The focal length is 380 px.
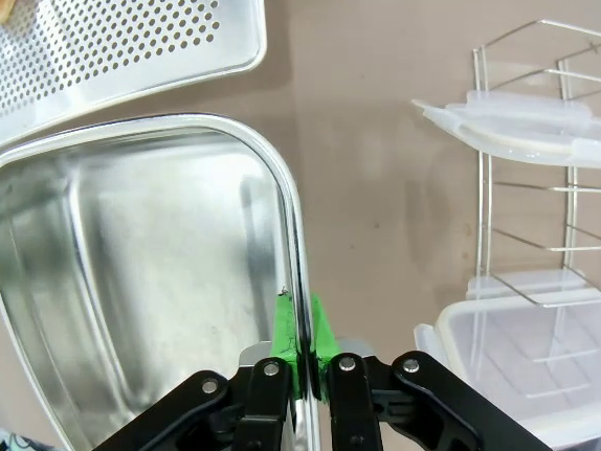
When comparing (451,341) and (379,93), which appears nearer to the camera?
(451,341)

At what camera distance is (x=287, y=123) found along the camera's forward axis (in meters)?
0.303

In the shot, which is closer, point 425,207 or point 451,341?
point 451,341

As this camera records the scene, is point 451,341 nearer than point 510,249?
Yes

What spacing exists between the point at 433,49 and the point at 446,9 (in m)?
0.042

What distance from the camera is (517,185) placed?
28.5 centimetres

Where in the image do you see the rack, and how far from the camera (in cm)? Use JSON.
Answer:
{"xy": [540, 205], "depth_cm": 28.5}

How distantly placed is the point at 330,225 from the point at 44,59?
300mm

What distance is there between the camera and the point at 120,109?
320mm

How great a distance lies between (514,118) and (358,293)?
20.1 cm

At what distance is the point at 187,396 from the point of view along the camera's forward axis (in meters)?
0.092

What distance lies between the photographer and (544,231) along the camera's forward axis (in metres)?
0.287

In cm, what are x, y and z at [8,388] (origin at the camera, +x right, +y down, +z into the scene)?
(-43.6, 23.5, 40.4)

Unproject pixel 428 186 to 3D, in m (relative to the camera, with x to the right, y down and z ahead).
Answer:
(0.104, -0.032, 0.295)

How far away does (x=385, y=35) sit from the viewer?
11.20 inches

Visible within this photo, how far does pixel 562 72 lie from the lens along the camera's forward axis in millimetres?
263

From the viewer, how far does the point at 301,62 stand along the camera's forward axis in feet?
0.970

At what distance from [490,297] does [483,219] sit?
0.227 ft
